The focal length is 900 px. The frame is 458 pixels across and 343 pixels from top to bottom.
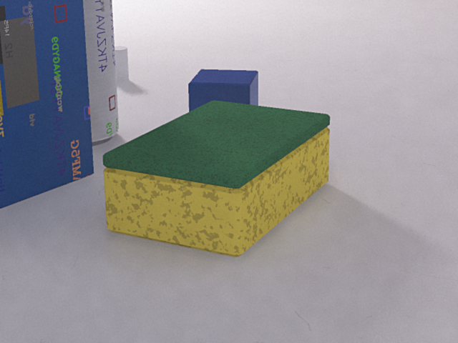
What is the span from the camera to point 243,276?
37.5 cm

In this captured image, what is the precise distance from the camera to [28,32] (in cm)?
44.3

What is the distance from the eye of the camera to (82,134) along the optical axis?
0.49 metres

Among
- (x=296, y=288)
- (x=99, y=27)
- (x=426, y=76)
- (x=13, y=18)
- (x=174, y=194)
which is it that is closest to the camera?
(x=296, y=288)

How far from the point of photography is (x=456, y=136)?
56.1 centimetres

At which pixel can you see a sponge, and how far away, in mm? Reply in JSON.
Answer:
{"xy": [216, 176], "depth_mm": 383}

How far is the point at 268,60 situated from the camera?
30.61 inches

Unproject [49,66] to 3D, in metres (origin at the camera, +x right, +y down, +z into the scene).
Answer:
(-0.091, -0.054, 0.458)

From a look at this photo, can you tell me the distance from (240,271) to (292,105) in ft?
0.90

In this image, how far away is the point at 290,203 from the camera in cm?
43.4

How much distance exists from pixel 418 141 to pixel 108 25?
20.1 centimetres

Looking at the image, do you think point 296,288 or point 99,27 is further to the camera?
point 99,27

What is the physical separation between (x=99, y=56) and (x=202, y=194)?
17.5 cm

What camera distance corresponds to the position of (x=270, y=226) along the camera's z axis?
0.42 meters

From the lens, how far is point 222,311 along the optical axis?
1.138ft

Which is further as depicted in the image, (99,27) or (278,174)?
(99,27)

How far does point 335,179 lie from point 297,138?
0.212 ft

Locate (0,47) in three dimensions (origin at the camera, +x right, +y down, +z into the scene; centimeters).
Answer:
(-11.0, -6.0, 43.1)
